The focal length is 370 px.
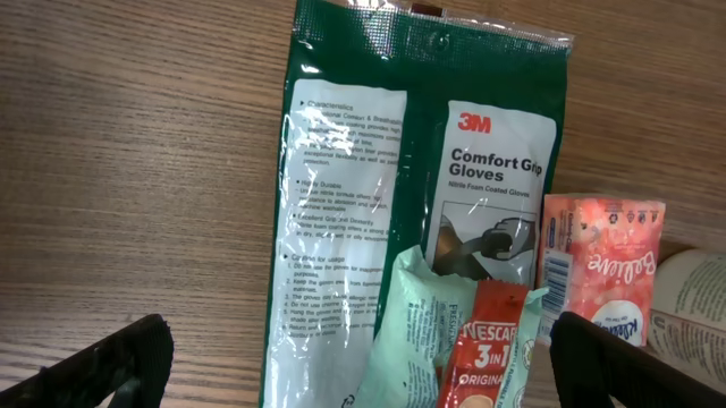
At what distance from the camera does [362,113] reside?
6.51 inches

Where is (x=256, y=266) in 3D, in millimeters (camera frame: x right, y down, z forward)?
(-52, 30, 177)

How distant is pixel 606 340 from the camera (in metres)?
0.078

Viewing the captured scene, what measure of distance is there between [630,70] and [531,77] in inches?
2.39

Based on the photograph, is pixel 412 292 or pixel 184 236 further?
pixel 184 236

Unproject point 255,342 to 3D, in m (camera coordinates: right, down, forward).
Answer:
(-0.053, 0.068, 0.180)

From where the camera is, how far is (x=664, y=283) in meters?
0.193

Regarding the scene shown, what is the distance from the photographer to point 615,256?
0.168 meters

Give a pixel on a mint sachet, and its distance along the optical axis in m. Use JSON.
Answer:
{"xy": [414, 329], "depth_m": 0.145}

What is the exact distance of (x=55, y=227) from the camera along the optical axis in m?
0.164

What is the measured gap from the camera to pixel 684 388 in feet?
0.207

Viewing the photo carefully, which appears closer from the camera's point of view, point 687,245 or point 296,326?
point 296,326

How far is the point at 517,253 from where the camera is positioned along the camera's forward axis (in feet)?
0.589

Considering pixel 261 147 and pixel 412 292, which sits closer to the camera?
pixel 412 292

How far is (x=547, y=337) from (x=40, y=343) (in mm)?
238

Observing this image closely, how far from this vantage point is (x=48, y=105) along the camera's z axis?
0.160 meters

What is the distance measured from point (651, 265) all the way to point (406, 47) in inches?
6.24

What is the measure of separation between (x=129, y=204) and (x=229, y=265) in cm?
5.3
